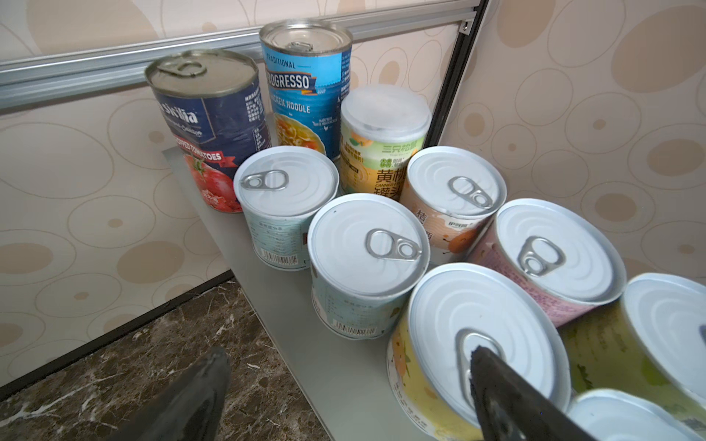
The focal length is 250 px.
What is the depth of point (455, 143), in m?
0.732
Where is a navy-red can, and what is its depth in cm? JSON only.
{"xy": [204, 85], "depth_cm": 17.0}
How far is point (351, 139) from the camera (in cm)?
20.5
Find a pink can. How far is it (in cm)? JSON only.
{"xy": [540, 245], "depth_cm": 15.7}
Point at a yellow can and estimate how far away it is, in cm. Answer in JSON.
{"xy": [636, 345], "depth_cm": 12.4}
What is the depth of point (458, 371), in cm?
11.1
